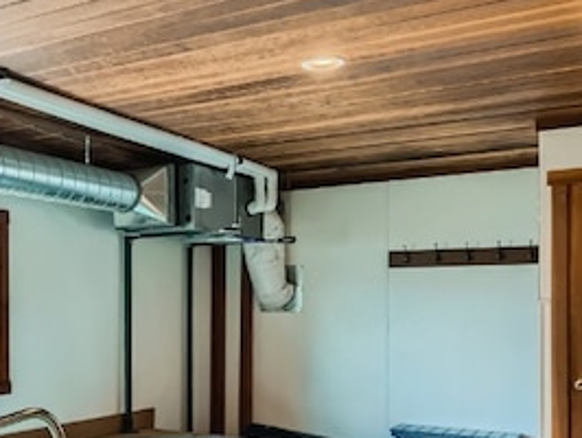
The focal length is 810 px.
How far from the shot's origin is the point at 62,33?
291cm

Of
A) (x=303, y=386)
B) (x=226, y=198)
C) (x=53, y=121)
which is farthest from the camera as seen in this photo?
(x=303, y=386)

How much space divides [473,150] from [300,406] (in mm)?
2316

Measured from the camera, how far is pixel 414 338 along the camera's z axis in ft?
19.7

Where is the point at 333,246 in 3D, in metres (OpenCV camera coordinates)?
(0.30, 0.22, 6.30)

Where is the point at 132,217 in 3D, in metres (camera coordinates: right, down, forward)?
(-0.98, -0.01, 4.92)

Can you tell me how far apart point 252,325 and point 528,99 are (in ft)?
10.0

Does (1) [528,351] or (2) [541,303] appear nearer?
(2) [541,303]

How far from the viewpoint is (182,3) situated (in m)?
2.70

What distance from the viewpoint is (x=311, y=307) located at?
20.7 ft

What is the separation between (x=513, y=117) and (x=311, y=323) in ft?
7.99

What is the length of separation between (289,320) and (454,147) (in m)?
1.91

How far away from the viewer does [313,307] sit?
632cm

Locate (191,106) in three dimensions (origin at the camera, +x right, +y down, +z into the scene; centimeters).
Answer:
(-49, -54, 400)

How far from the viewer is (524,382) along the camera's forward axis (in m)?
5.70

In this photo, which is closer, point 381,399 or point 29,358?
point 29,358

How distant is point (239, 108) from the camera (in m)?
4.09

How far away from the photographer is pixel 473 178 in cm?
595

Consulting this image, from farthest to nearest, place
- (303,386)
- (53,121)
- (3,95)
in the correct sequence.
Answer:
(303,386) → (53,121) → (3,95)

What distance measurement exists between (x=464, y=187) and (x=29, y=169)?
3212mm

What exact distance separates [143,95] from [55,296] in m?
1.71

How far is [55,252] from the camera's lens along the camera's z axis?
4921 mm

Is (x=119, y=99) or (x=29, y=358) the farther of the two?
(x=29, y=358)
